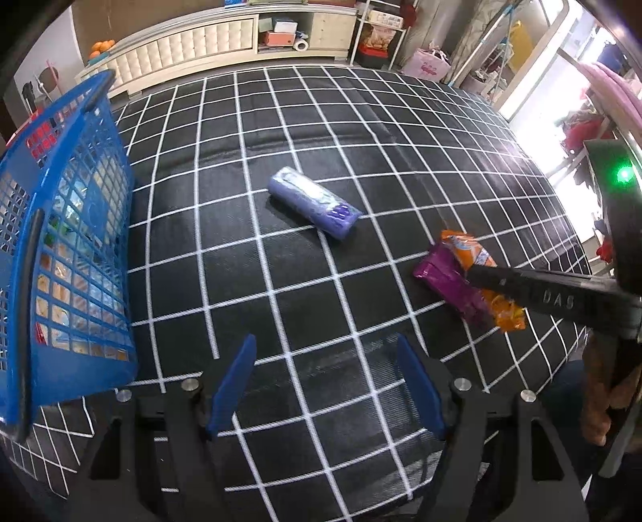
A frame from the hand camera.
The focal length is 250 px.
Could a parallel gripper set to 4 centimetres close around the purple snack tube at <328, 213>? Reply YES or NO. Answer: YES
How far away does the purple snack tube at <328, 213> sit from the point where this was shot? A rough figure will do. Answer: 0.19 metres
